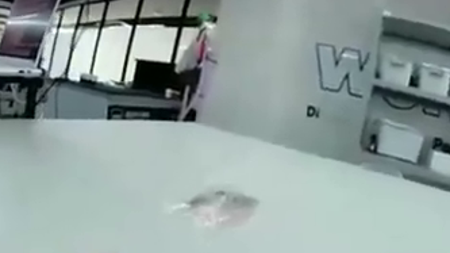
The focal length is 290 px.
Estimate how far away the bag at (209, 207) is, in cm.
39.7
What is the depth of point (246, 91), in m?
2.787
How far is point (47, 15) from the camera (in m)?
0.559
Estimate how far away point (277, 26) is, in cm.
263.1
